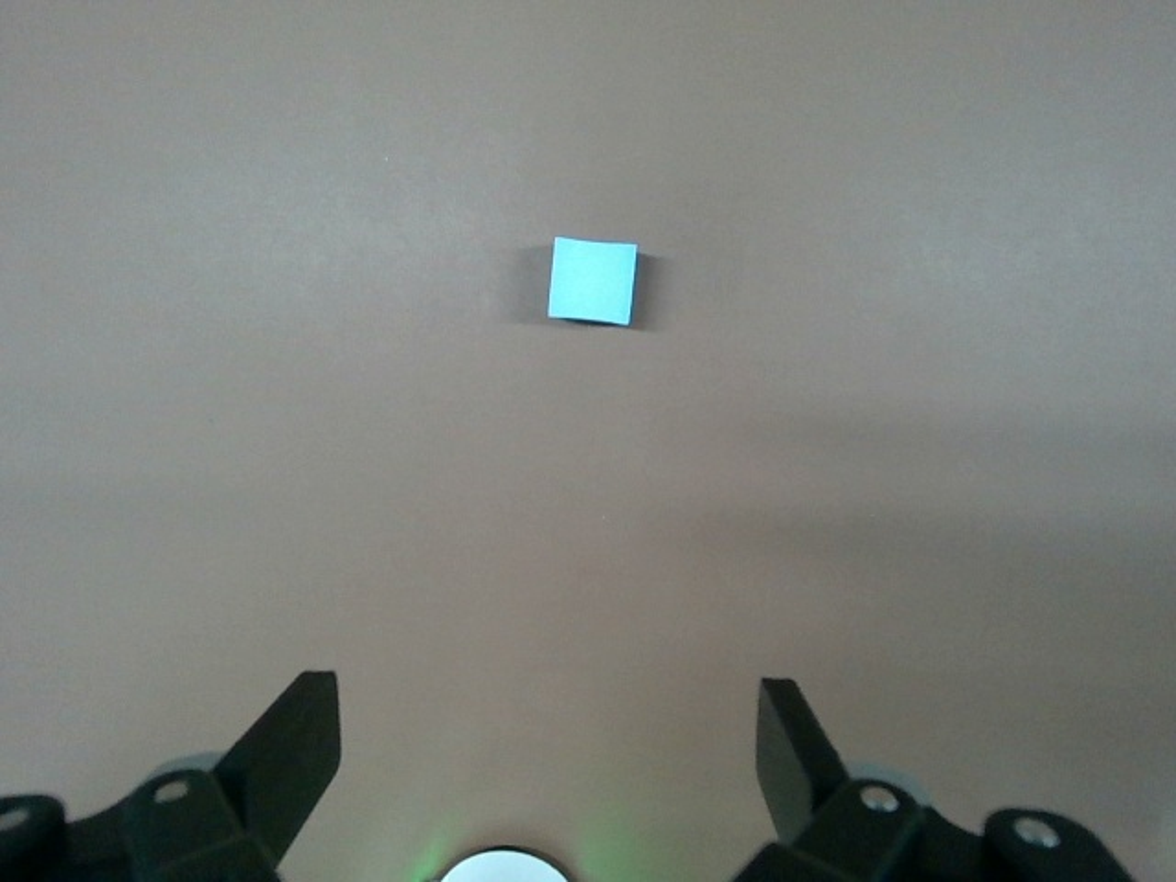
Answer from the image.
Input: What width must the gripper clear to close on the light blue block (centimeters)? Tell me briefly.
Output: Probably around 6.1 cm.
Input: I'd like the distance from the camera to the light blue block. [centimeters] Tell me briefly.
Output: It's about 53.3 cm away.
